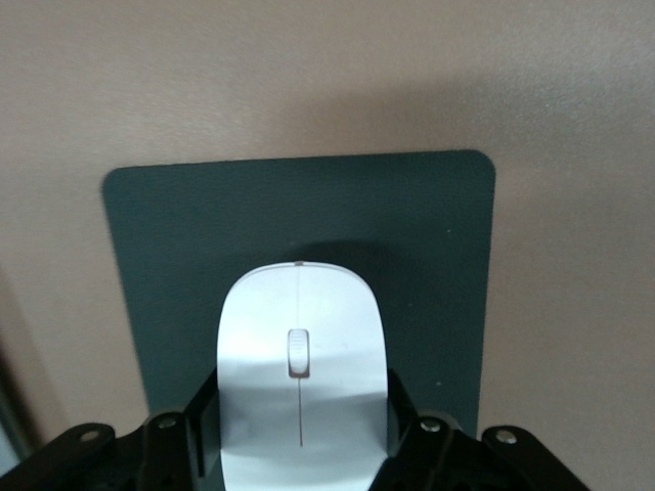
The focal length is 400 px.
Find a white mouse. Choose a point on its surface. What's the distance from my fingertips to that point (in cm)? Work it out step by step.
Where the fingertips would meet: at (305, 399), depth ≈ 16.4 cm
White mouse: at (301, 357), depth ≈ 13.3 cm
Forward = object depth − fingertip depth = 13.3 − 16.4 = -3.1 cm
Right of the fingertips ≈ 0.1 cm
Down from the fingertips ≈ -2.6 cm
Distance = √(forward² + right² + down²) = √((-3.1)² + 0.1² + (-2.6)²) = 4.0 cm
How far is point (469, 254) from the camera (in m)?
0.170
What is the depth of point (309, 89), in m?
0.153
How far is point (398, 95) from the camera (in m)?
0.153
